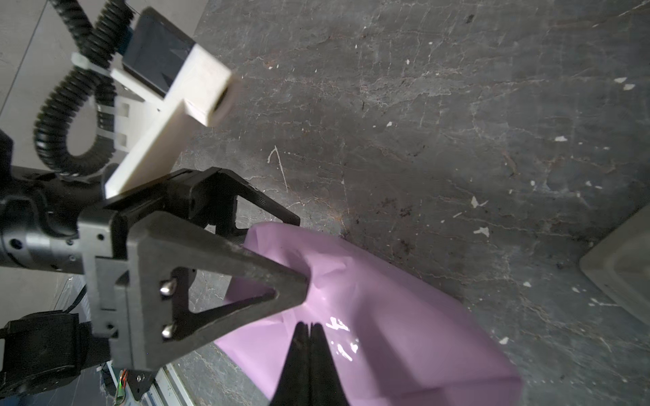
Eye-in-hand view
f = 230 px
measured depth of the point at (568, 192) ... 17.6 cm
measured depth of the point at (561, 235) ... 17.4 cm
measured depth of the point at (490, 236) ... 19.4 cm
measured depth of the point at (162, 121) ... 11.5 cm
